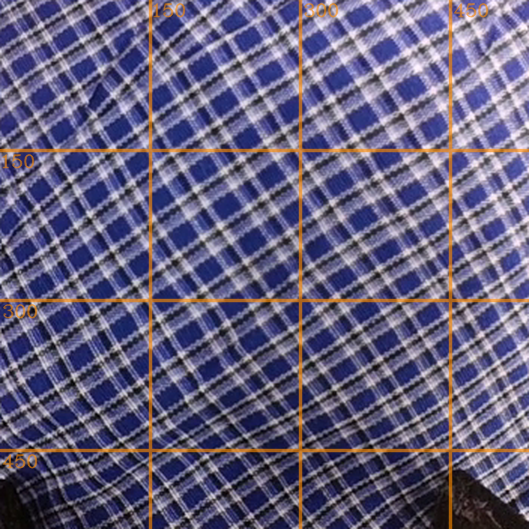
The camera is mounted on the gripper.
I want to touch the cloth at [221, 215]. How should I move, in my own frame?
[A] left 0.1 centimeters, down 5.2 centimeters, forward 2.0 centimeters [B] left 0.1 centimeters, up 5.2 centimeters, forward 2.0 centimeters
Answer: [B]
